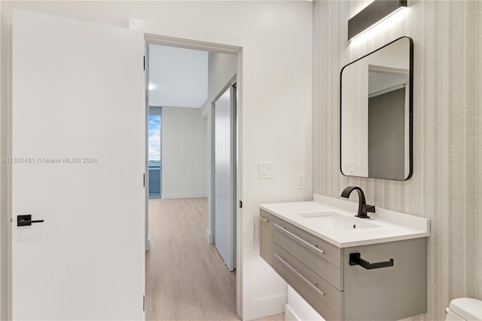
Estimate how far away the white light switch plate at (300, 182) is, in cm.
219.5
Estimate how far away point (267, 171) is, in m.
2.10
